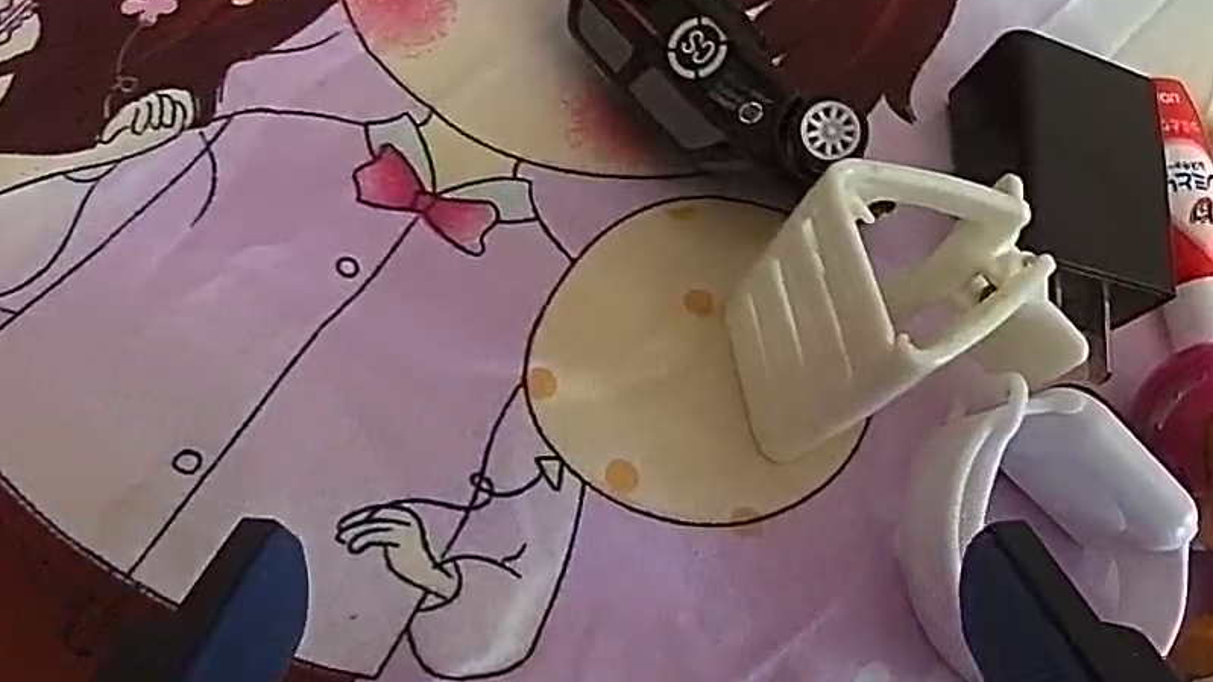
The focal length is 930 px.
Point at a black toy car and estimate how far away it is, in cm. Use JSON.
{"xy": [652, 14], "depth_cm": 15.7}
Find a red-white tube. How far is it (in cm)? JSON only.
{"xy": [1209, 309], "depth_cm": 17.6}
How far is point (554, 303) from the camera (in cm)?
15.8
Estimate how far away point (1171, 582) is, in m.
0.14
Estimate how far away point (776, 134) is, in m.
0.15
